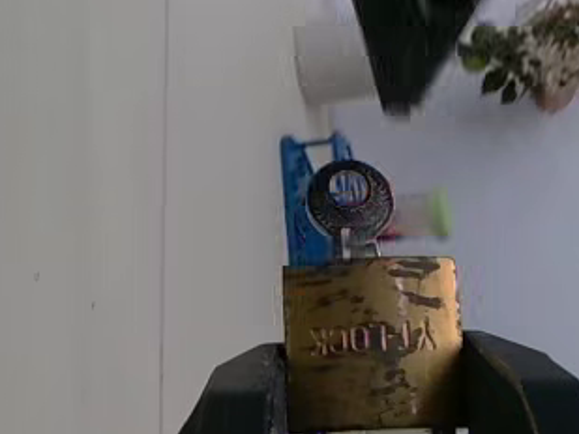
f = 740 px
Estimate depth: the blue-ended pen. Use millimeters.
Not found
Estimate depth: the brass padlock. Use millimeters.
97
From the camera's point of view, which is nearer: the key or point (141, 195)?
key
